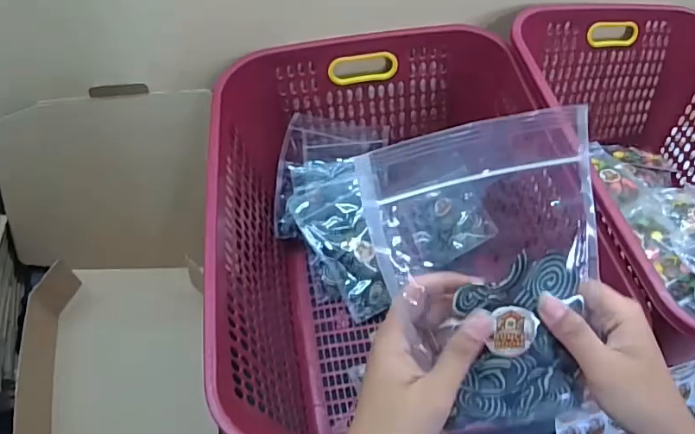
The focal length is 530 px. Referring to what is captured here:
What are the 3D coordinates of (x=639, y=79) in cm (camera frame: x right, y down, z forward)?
(51.5, -24.5, 81.8)

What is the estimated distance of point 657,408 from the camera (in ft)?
0.89

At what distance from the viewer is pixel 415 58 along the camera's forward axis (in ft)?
2.54

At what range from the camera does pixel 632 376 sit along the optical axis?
0.27m

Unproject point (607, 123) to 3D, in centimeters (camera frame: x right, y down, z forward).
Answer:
(48.6, -17.6, 89.9)

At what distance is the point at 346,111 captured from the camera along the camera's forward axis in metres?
0.83

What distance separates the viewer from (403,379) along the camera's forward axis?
0.31 meters

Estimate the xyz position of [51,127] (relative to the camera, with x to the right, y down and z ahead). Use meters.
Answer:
(-0.487, -0.134, 0.757)

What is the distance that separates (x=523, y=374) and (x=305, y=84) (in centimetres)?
58.2

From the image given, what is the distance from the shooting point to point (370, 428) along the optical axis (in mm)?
309

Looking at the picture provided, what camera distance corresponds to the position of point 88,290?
818 millimetres

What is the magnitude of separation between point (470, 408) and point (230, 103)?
532 mm

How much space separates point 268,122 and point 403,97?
216 millimetres

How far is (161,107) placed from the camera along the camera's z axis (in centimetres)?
79.5

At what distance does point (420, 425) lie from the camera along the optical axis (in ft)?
1.00
